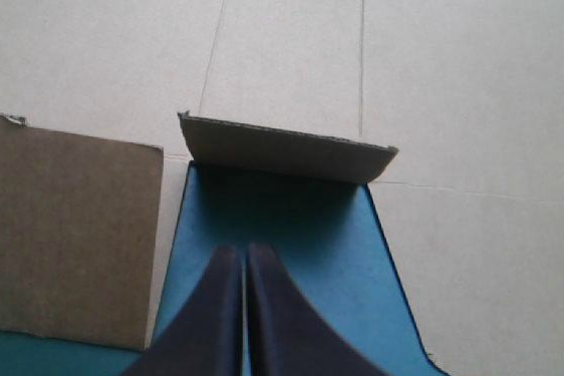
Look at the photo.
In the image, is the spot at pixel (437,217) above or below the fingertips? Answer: Above.
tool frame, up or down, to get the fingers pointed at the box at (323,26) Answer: Up.
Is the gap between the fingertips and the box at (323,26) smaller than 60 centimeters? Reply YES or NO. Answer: YES.
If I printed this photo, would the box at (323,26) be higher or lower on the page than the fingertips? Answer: Higher.
